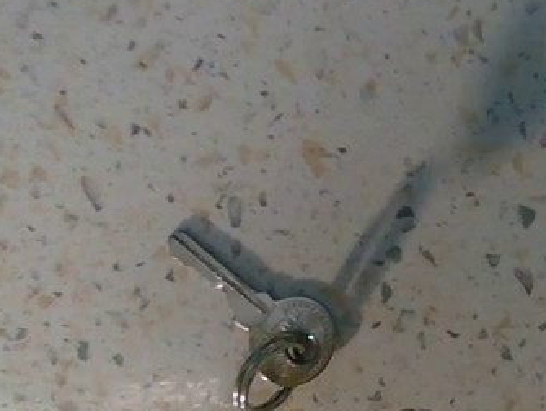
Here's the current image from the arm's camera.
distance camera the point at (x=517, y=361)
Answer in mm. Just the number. 97
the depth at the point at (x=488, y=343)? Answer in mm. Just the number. 98
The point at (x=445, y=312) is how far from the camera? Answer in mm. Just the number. 100
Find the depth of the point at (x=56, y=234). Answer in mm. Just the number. 119
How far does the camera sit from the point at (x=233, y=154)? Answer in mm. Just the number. 106
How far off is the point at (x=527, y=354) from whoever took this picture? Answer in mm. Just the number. 97
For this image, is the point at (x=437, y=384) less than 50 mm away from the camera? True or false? False.
